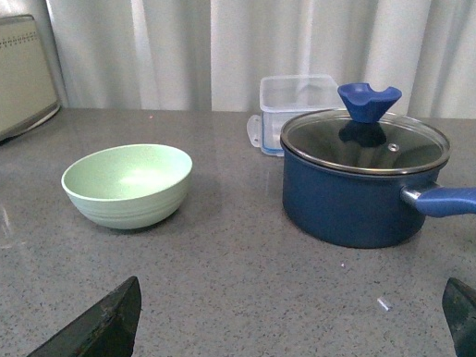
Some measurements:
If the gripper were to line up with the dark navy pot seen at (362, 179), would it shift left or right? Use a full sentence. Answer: The lateral correction needed for the dark navy pot seen at (362, 179) is to the right.
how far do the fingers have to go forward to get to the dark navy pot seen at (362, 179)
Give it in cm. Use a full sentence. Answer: In the pointing direction, the distance still to close between the jaws and the dark navy pot seen at (362, 179) is 21 centimeters.
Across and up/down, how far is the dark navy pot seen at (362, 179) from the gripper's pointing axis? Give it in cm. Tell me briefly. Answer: Shift 9 centimeters to the right and 7 centimeters down.
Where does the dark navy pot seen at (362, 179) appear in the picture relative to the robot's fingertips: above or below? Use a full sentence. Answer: In the picture, the dark navy pot seen at (362, 179) is above the robot's fingertips.
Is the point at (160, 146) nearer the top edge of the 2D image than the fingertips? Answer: Yes.
